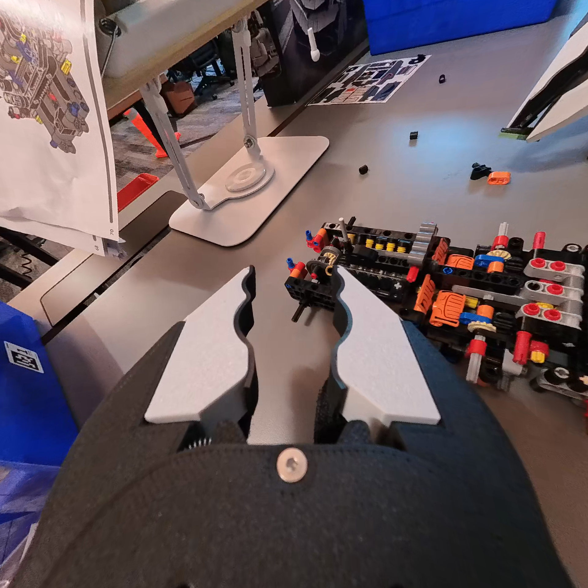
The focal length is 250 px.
**Question:** Figure out the depth difference between pixel (x=175, y=255) and the closer pixel (x=513, y=460)
**Answer:** 26.3 cm

**Question:** How do pixel (x=474, y=193) and pixel (x=22, y=430) compare, which is closer to the camera?
**Answer:** pixel (x=22, y=430)

**Question:** How far back from pixel (x=415, y=352) is pixel (x=33, y=389) along the optical axis?
**Answer:** 13.2 cm

**Question:** Find the depth of pixel (x=416, y=547).
**Answer:** 4.0 cm

**Question:** Straight-line distance, pixel (x=513, y=460) to pixel (x=33, y=389)?
**Answer:** 31.6 cm

